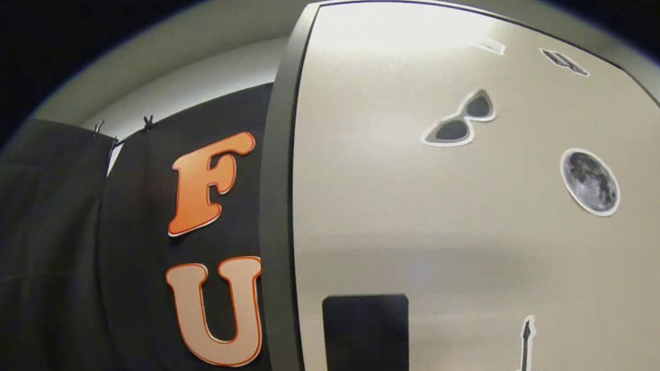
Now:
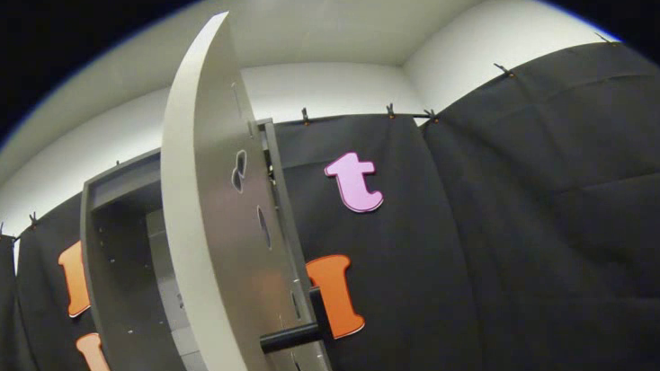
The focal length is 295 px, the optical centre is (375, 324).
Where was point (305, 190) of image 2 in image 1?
hidden
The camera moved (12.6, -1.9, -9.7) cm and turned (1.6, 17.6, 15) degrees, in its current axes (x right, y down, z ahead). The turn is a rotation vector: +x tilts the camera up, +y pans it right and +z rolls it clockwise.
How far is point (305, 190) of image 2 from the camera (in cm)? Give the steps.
In image 1: hidden, so can't triangulate
Depth ≈ 86.6 cm
